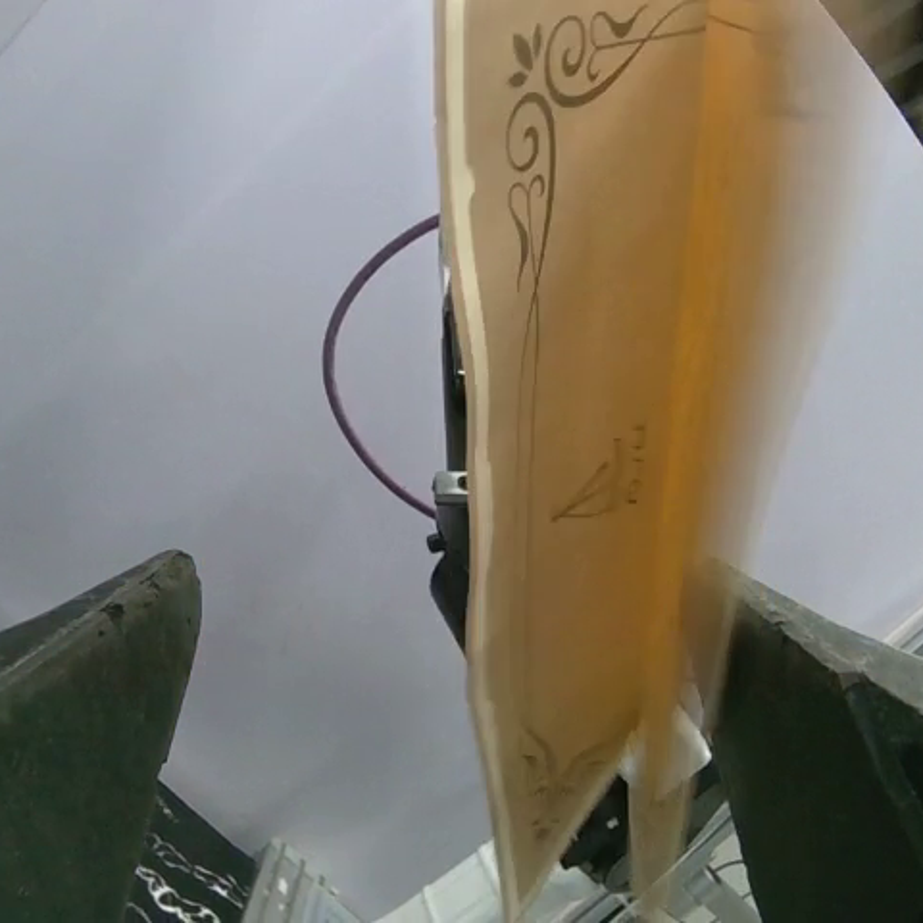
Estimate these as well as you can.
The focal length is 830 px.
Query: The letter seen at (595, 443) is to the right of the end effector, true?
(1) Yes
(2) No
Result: (1) Yes
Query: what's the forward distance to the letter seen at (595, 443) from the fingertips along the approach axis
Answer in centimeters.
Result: 0.7 cm
